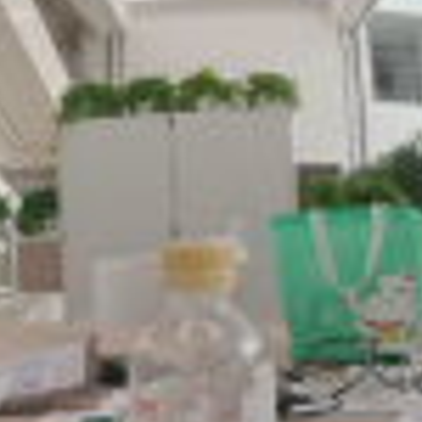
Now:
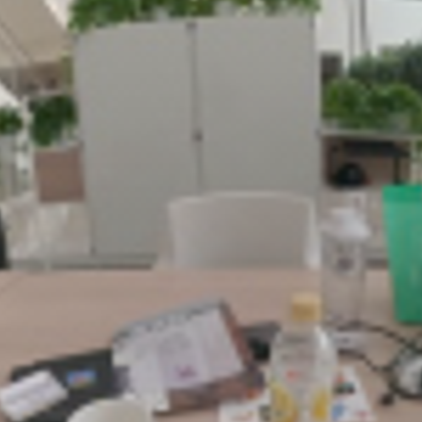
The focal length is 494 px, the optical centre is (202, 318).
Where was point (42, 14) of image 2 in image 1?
[49, 115]
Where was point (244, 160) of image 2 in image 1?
hidden
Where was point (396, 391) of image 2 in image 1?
hidden
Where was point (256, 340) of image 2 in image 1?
[114, 363]
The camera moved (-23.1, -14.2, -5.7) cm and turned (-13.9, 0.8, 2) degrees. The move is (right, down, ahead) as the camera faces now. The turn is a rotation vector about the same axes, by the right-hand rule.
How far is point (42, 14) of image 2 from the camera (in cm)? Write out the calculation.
In image 1: (49, 115)
Lens distortion: too large to triangulate
Depth by eye ≈ 572.8 cm
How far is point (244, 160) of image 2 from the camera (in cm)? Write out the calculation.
In image 1: hidden, so can't triangulate
Depth by eye ≈ 307.2 cm
